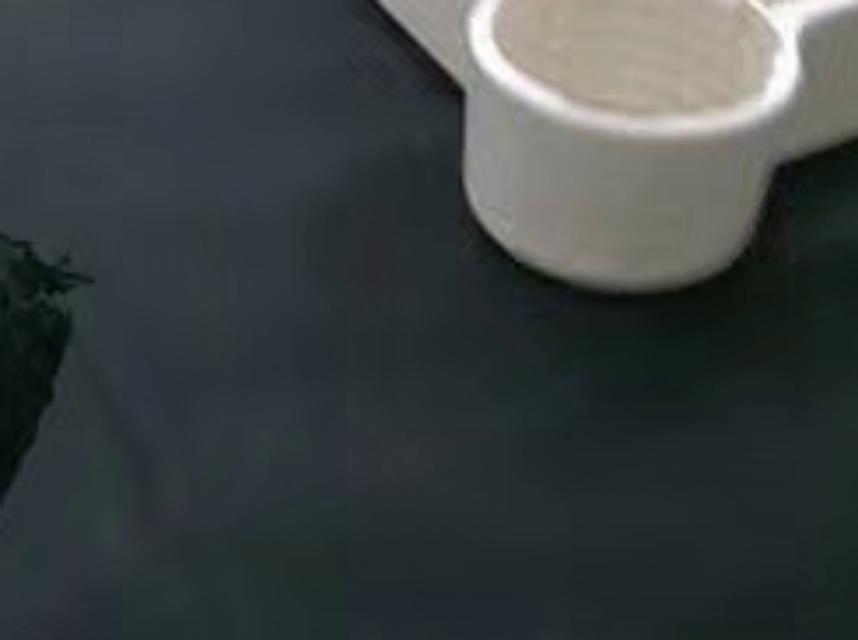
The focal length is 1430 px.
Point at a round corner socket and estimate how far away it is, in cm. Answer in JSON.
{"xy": [632, 89], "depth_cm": 25.5}
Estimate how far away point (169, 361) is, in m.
0.237
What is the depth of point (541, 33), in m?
0.248
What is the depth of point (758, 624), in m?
0.198
